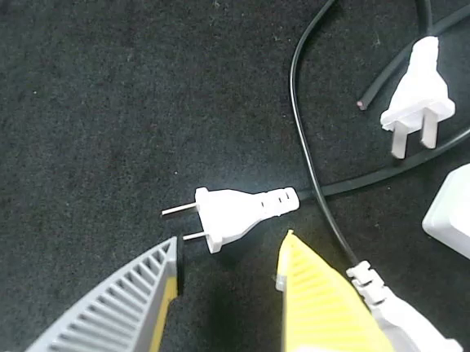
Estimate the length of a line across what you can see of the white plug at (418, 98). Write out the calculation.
Actual span: about 2.3 cm
Edge pixels: (396, 88), (452, 114)
Span in the image = sqrt((452 - 396)^2 + (114 - 88)^2) = 62 px
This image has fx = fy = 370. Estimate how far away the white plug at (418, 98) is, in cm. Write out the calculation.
Depth = focal length * actual span / span in the image = 370 * 2.3 / 62 = 13.7 cm
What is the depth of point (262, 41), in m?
0.17
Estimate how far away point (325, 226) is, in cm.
14.7
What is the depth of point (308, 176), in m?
0.15
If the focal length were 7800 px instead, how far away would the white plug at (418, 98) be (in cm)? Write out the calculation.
Depth = focal length * actual span / span in the image = 7800 * 2.3 / 62 = 289.4 cm
